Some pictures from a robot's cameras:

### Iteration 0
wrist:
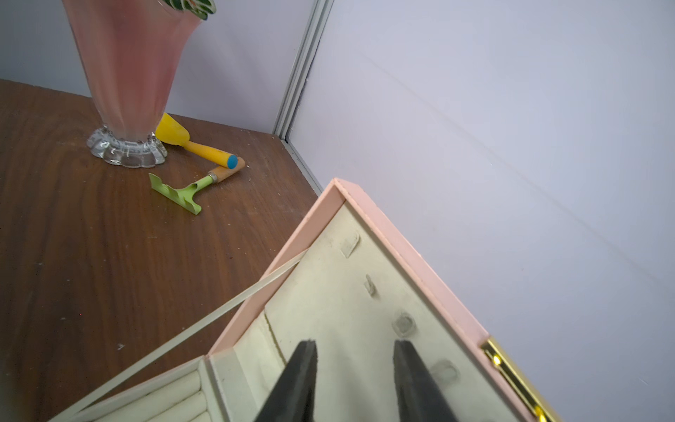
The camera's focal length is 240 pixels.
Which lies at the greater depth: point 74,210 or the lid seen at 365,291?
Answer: point 74,210

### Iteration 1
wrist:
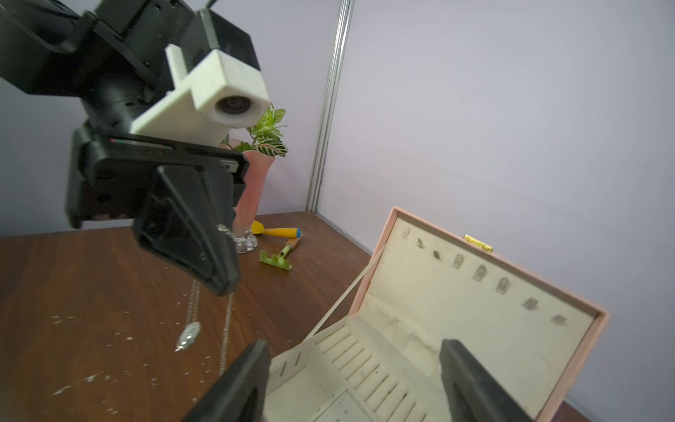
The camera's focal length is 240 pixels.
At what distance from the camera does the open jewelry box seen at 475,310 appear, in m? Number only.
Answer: 0.278
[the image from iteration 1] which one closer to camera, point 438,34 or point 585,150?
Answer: point 585,150
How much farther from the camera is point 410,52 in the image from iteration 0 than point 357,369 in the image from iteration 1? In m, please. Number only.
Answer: 0.121
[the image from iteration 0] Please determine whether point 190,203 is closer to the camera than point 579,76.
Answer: No
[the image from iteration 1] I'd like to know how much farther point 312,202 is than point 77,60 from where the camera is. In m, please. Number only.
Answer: 0.763
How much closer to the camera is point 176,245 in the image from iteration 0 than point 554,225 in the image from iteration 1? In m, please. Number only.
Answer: 0.106
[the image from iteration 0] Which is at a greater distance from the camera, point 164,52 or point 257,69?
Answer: point 257,69
